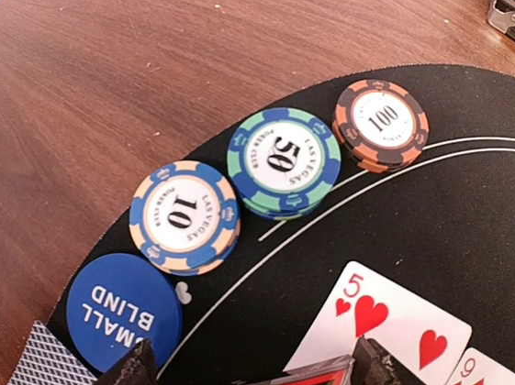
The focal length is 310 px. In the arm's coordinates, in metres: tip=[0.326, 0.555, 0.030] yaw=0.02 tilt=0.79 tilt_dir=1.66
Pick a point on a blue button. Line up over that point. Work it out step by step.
Blue button: at (122, 302)
Spot straight below the gripper: (256, 356)
Error right in the picture: about -0.049 m
Error up in the picture: about 0.018 m
Picture right, in the arm's axes = (cos(yaw), sin(yaw)) = (cos(0.02), sin(0.02)) = (1.000, 0.020)
Picture up, in the arm's axes = (-sin(yaw), cos(yaw)) = (-0.020, 1.000)
Move = error right * picture right + error up * picture up = -0.049 * (1.000, 0.020) + 0.018 * (-0.020, 1.000) = (-0.049, 0.017) m
Goal = tip + move = (0.326, 0.555) + (-0.049, 0.017) = (0.277, 0.572) m
Length of the move = sqrt((-0.049)^2 + 0.017^2) = 0.052 m
Already lined up (within 0.02 m)? 0.052 >= 0.02, so no
